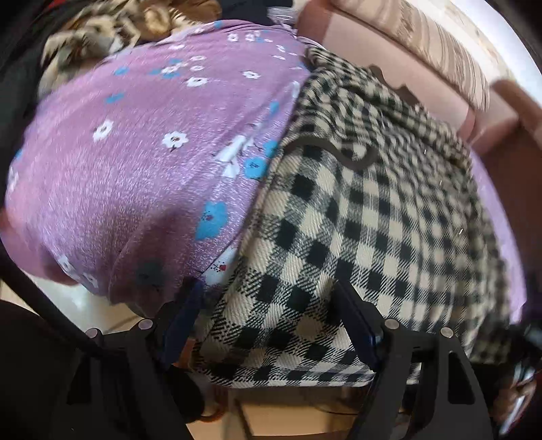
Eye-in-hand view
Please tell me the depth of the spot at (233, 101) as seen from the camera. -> approx. 17.4 cm
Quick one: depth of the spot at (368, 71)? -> approx. 34.3 cm
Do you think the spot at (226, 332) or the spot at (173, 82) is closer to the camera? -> the spot at (226, 332)
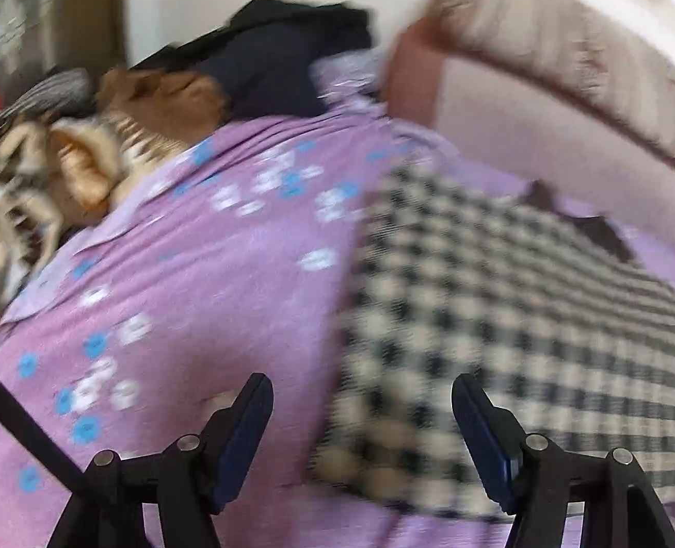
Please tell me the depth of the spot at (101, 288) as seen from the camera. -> approx. 20.8 cm
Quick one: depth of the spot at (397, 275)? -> approx. 20.7 cm
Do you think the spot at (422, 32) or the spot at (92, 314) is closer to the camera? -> the spot at (92, 314)
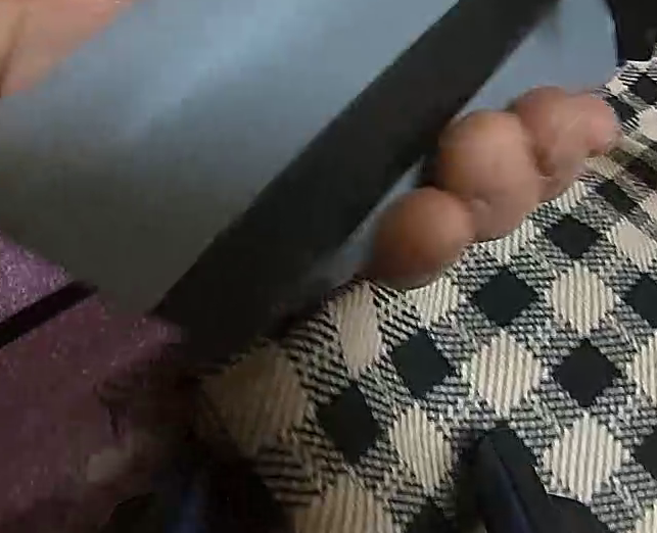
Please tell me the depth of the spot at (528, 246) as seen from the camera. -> approx. 15.0 cm
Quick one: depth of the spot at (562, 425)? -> approx. 12.5 cm
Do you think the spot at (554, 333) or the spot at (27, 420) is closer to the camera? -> the spot at (27, 420)
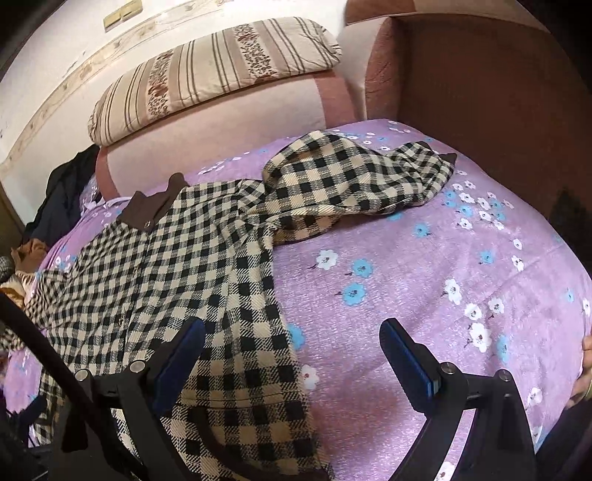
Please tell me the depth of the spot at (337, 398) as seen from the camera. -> approx. 13.9 cm
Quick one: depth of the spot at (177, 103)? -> approx. 41.9 cm
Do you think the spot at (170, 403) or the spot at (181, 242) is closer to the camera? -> the spot at (170, 403)
